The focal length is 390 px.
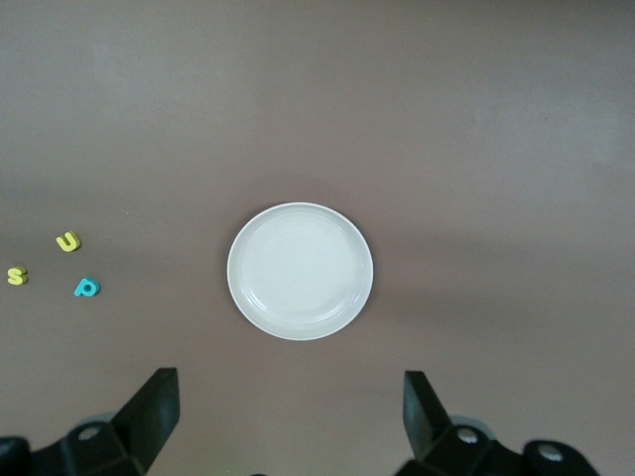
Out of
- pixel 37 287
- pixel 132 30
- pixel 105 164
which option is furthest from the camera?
pixel 37 287

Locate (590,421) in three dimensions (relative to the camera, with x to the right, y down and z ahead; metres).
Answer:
(0.432, 0.291, 0.607)

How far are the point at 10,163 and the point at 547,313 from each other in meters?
0.78

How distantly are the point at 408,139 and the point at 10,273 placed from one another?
57.8 centimetres

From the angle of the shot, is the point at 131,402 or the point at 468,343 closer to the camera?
the point at 131,402

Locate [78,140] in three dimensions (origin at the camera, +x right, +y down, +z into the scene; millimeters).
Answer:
(-316, -130, 499)

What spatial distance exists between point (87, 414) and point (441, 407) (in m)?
0.67

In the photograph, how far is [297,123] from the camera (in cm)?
49.8

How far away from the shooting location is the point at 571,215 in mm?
531

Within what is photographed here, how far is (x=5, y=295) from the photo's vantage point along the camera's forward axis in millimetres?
551

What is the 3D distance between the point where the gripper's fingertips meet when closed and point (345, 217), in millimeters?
376

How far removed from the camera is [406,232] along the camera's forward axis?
1.752 ft

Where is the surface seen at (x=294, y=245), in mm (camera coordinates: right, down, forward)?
(-36, 8, 533)

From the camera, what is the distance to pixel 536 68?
48.4 cm

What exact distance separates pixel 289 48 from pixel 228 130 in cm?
12.8

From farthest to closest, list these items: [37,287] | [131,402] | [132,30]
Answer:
[37,287], [132,30], [131,402]

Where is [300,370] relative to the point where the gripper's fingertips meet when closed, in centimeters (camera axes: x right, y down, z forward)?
(-2.0, 14.0, 42.1)

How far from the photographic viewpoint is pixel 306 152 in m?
0.51

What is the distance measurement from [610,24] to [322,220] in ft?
1.42

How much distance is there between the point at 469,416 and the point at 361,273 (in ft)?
0.98

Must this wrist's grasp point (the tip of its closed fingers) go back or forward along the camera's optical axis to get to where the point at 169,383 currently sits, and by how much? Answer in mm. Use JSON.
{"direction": "back", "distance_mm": 24}

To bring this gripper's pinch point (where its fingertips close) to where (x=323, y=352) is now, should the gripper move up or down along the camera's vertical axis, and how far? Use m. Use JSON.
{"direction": "down", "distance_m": 0.111}

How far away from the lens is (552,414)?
23.76 inches

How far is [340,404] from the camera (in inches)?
23.61

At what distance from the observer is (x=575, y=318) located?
0.57 meters

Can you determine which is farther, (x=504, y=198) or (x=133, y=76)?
(x=504, y=198)

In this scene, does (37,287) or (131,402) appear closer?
(131,402)
